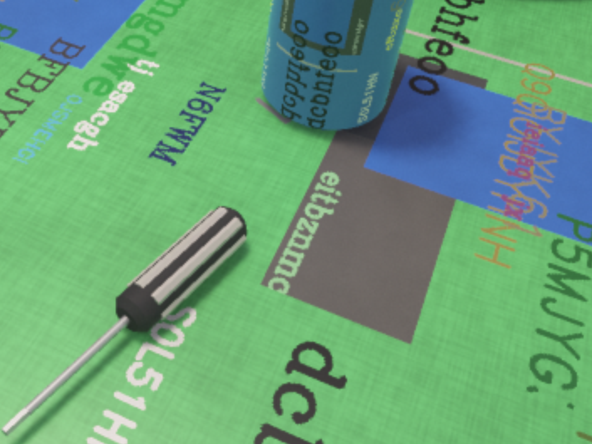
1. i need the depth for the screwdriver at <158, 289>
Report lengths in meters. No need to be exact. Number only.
0.31
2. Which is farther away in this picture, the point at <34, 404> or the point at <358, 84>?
point at <358, 84>
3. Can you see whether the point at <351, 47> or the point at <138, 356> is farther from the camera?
point at <351, 47>
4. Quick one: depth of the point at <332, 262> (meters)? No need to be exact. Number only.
0.35
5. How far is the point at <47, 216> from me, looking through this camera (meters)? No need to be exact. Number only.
0.35
